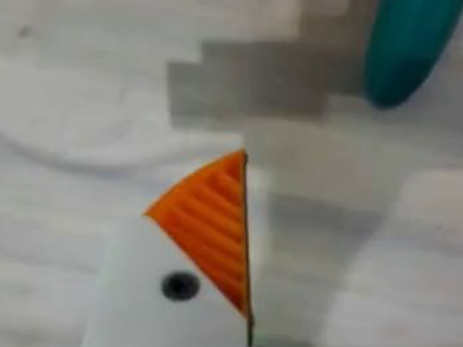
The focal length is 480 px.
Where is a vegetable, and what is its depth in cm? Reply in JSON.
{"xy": [421, 16], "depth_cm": 20.3}
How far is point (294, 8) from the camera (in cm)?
23.0
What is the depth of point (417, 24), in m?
0.204
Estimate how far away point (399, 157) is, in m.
0.263
